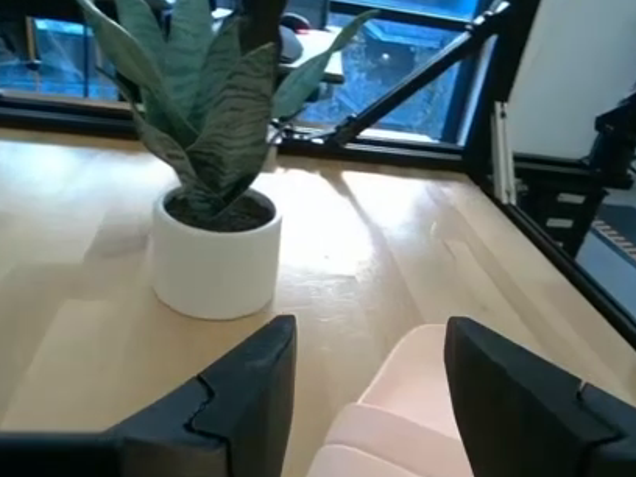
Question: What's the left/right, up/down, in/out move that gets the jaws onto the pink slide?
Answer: right 1.0 in, down 6.1 in, forward 4.8 in

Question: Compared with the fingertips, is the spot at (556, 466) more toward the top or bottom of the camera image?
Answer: bottom

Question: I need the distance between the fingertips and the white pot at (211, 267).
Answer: 10.5 in

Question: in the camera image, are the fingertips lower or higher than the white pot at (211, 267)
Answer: lower

